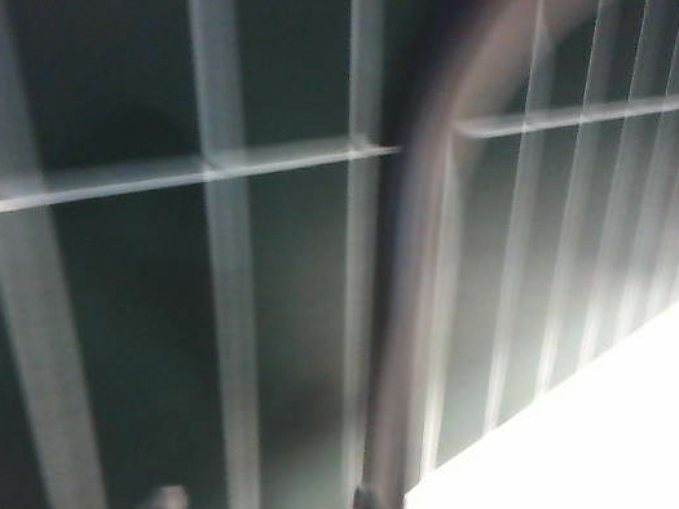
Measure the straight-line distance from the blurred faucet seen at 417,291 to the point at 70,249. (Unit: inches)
4.6 inches
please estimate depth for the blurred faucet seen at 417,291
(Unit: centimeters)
20.2 centimeters
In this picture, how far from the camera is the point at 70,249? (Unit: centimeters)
19.3 centimeters
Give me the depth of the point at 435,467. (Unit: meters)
0.421 meters
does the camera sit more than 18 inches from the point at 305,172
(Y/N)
N
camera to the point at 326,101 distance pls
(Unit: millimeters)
247 millimeters
